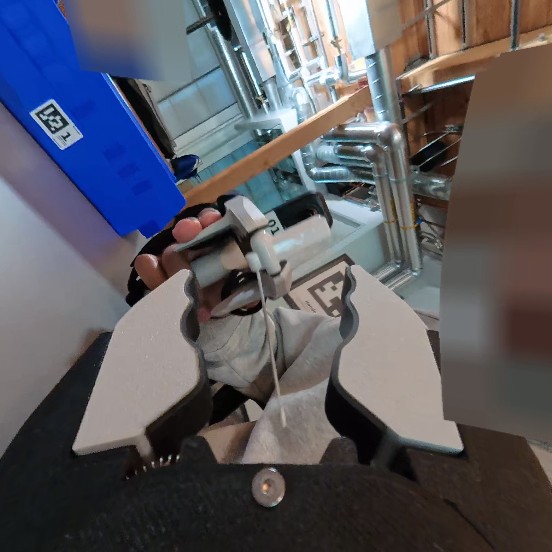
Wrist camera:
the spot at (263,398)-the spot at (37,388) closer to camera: The spot at (37,388).
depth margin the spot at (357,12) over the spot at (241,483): 223 centimetres.
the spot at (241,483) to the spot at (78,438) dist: 4 centimetres.
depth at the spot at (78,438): 6 centimetres.
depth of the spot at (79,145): 33 centimetres.
